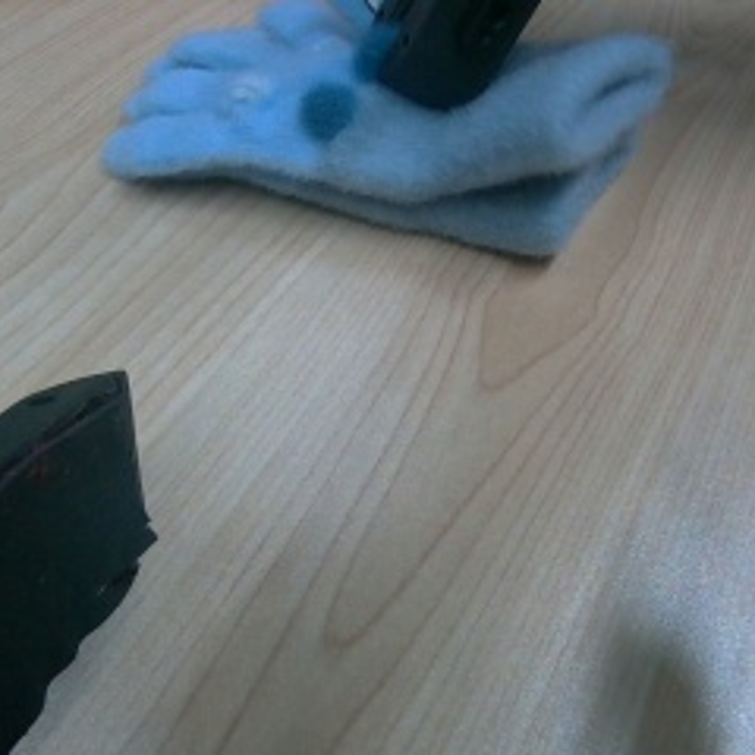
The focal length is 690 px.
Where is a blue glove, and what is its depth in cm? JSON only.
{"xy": [262, 108], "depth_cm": 16.8}
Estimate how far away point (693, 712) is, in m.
0.105
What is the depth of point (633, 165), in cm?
19.1
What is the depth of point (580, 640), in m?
0.111
